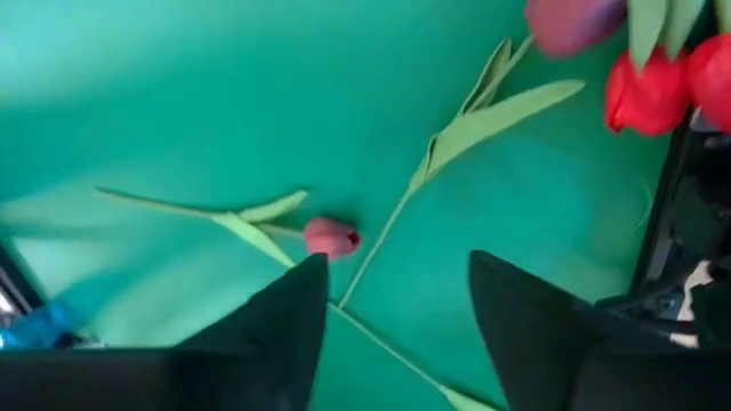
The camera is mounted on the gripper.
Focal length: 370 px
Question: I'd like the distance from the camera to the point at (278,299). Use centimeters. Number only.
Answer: 7.4

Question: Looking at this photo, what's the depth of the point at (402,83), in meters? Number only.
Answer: 0.242

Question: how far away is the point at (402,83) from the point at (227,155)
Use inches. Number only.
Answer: 6.9

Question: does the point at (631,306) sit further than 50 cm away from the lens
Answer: No

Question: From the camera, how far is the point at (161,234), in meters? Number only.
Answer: 0.434

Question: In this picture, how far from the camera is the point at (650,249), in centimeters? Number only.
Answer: 23.1

